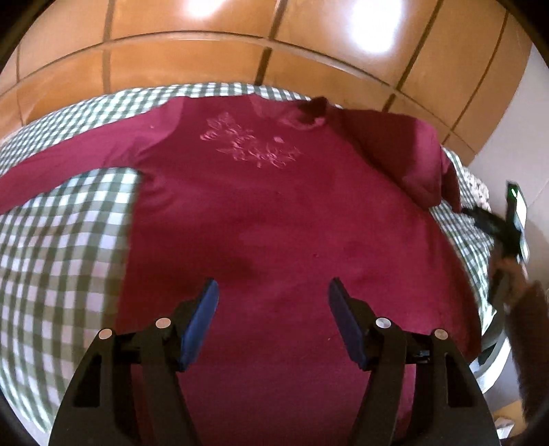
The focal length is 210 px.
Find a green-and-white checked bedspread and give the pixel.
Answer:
(62, 240)

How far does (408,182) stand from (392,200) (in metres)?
0.057

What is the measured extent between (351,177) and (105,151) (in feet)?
1.108

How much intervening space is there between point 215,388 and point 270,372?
38 mm

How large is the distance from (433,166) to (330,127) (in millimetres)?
199

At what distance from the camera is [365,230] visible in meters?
0.229

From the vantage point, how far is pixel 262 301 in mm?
154

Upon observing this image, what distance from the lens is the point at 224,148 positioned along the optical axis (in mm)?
248

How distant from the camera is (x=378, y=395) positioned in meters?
0.041

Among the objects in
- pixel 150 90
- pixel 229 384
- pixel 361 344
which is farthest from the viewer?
pixel 150 90

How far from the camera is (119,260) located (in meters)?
0.145

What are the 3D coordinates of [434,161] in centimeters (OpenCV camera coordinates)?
(27.6, -12.0, 27.9)

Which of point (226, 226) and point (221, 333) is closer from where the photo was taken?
point (221, 333)

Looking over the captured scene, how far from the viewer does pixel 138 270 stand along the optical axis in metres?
0.141

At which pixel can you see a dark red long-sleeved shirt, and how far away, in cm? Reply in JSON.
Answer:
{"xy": [275, 206], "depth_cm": 21.7}

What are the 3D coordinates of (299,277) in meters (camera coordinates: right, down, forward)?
(0.021, 0.039, 0.177)

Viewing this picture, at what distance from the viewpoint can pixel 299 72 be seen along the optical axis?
16.43 inches

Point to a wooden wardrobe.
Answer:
(240,45)

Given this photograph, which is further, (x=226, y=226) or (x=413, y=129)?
(x=413, y=129)

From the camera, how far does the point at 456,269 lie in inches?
8.98
